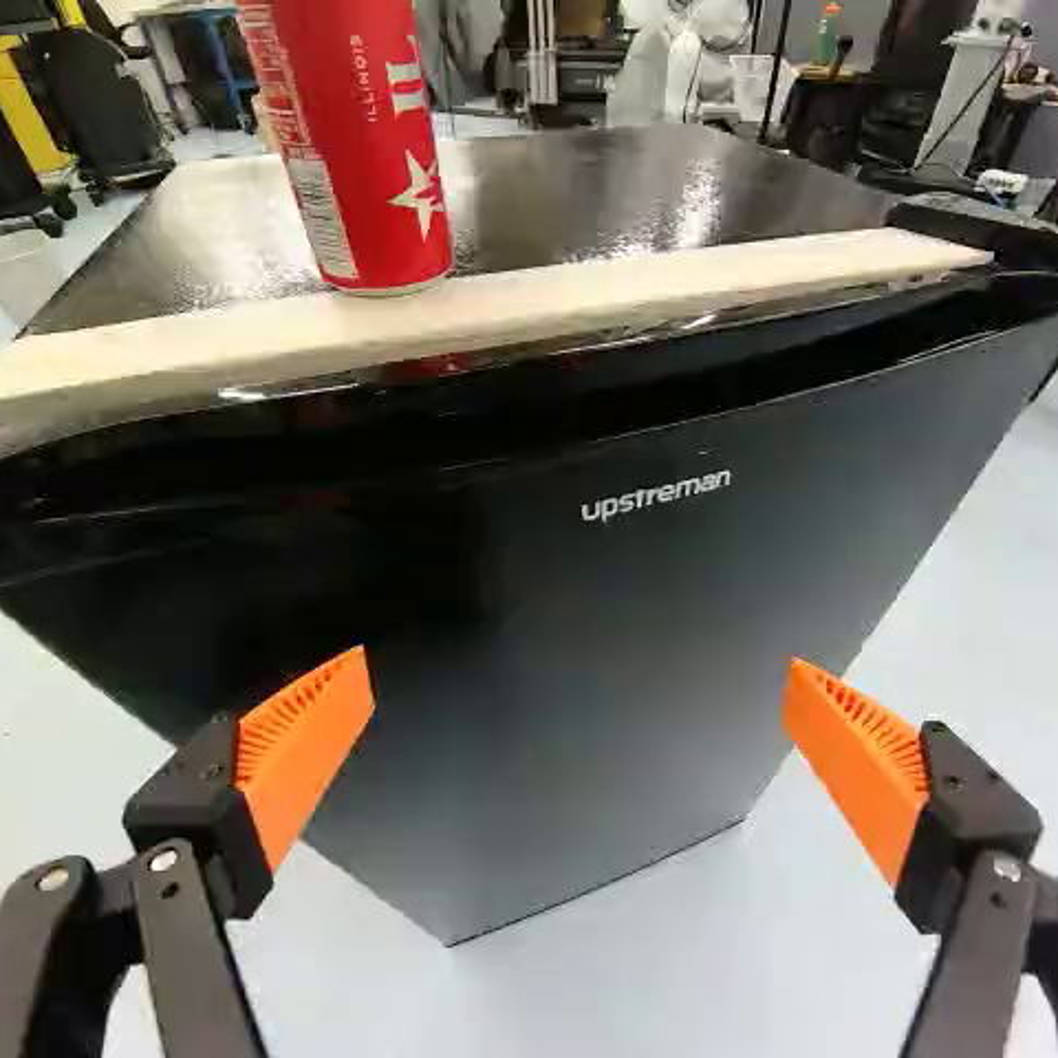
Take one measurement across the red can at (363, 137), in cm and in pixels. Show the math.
True span ~ 5.7 cm
Edges: (278, 152), (433, 125)
Span in pixels = sqrt((433 - 278)**2 + (152 - 125)**2) = 157 px
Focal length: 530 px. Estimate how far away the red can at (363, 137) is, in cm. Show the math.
Distance from the camera = focal length * true span / span in pixels = 530 * 5.7 / 157 = 19.2 cm
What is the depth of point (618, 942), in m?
0.704
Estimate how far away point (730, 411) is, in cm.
21.9
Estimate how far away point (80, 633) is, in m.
0.188
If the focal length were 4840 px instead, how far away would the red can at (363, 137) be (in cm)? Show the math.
Distance from the camera = focal length * true span / span in pixels = 4840 * 5.7 / 157 = 175.7 cm
